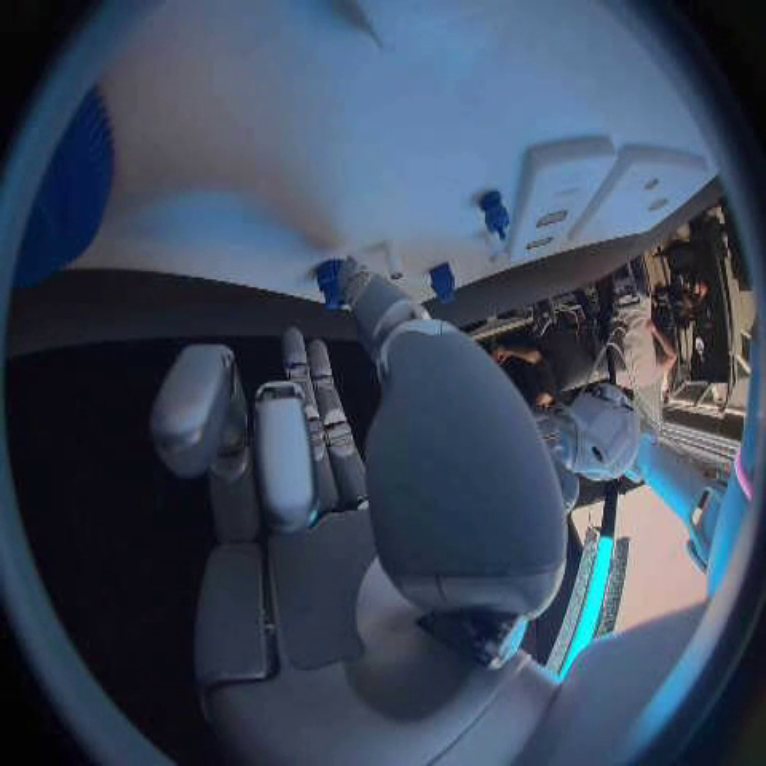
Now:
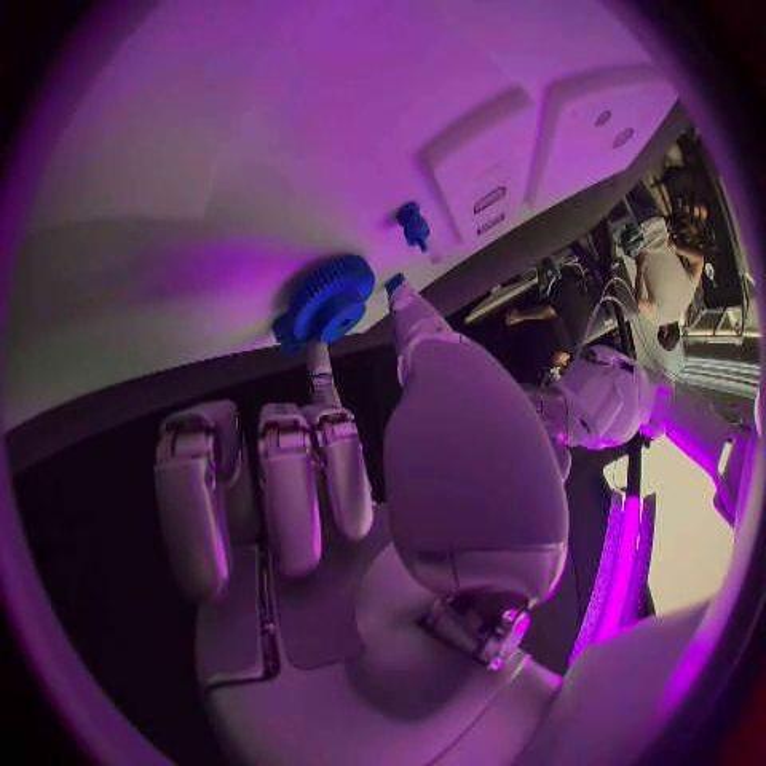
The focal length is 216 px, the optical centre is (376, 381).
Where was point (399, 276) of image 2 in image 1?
[446, 265]
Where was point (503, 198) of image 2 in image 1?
[561, 222]
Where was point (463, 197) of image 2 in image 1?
[538, 206]
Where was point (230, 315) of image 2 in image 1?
[291, 231]
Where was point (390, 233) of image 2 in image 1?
[469, 215]
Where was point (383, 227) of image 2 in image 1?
[467, 207]
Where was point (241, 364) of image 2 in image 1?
[260, 313]
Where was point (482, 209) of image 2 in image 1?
[543, 225]
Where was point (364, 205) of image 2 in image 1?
[469, 174]
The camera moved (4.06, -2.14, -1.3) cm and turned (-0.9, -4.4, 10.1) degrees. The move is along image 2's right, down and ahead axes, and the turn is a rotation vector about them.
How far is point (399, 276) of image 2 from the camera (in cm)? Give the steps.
Same point in image 1: (446, 265)
Lens distortion: too large to triangulate
Estimated depth ≈ 17.5 cm
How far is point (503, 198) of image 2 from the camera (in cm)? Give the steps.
Same point in image 1: (561, 222)
Lens distortion: too large to triangulate
Estimated depth ≈ 10.9 cm
